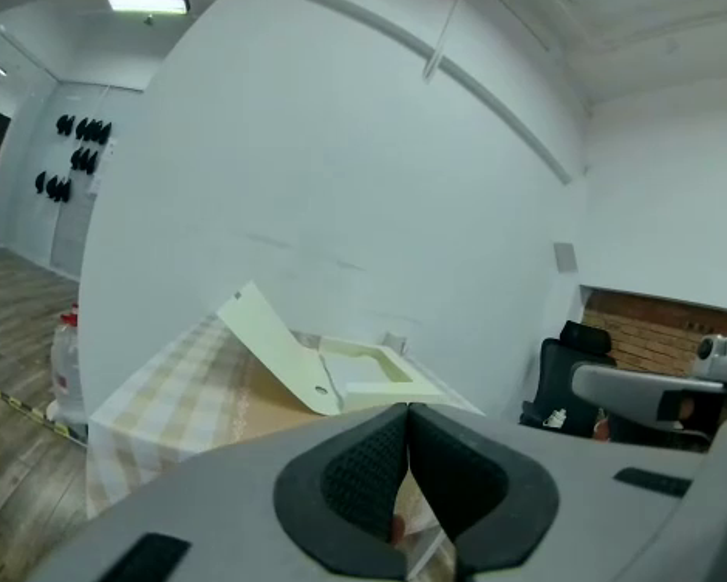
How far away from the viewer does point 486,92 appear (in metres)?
0.877

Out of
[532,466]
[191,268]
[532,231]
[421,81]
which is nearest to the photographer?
[532,466]

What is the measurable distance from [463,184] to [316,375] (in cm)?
97.8

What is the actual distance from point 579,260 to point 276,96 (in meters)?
1.888

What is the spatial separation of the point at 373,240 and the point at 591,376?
32.02 inches

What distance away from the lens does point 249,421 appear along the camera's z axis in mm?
332

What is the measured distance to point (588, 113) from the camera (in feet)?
3.708

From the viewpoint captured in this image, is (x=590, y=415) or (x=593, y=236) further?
(x=593, y=236)

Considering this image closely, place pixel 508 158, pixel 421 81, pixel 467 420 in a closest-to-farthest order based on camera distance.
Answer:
1. pixel 467 420
2. pixel 421 81
3. pixel 508 158

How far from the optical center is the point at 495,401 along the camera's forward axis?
1229 millimetres

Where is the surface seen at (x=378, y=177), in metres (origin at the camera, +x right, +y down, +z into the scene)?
(0.047, -0.435, 0.840)

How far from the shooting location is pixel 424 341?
100.1cm

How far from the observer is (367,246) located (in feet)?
2.853

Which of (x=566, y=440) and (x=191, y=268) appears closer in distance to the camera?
(x=566, y=440)

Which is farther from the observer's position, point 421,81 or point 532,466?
point 421,81

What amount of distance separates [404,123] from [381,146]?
0.162 m

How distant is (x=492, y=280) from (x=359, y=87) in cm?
107.6

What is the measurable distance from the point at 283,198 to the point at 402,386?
2.267ft

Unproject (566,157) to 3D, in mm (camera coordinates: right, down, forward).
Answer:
(1371, -952, 1113)

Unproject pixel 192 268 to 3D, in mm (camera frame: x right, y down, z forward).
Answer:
(-572, -73, 711)

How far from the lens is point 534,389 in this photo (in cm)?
136.1

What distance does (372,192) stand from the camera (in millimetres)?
844

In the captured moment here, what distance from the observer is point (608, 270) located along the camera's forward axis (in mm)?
963
